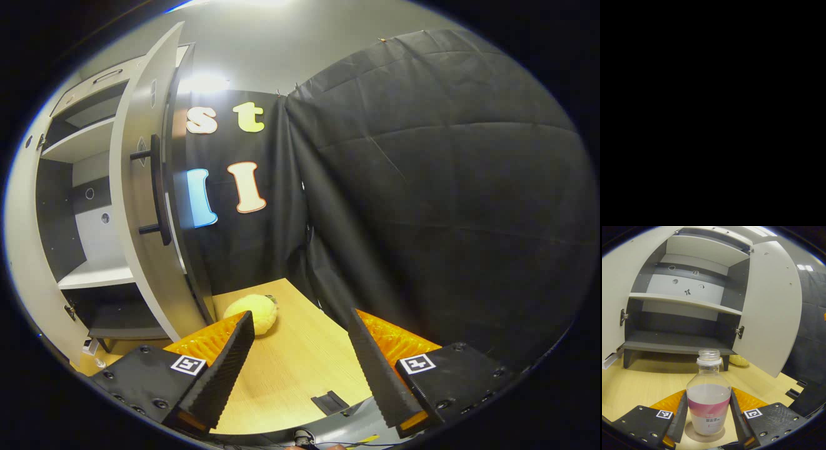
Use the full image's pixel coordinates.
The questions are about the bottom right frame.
Prompt: How far back from the lens is the cabinet seen at (680, 319)? (Unit: inches)
Response: 21.6

Prompt: How far apart, point to point, are the point at (755, 272) and the cabinet seen at (680, 319)? (Unit: inches)
Response: 20.0

Prompt: Can you tell how far the point at (781, 338) is from the camera? (Unit: inches)
Response: 9.6

Prompt: What's farther from the viewpoint: the point at (686, 351) or the point at (745, 380)?
Response: point at (745, 380)

Prompt: Out of the point at (737, 267) and the point at (770, 311), which one is the farther away?
Response: point at (737, 267)

Prompt: i need the depth for the point at (706, 363)
(Unit: inches)
Response: 4.5

Prompt: Let me check the distance from the point at (686, 351) to the point at (770, 311). (Unit: inches)
Response: 13.0

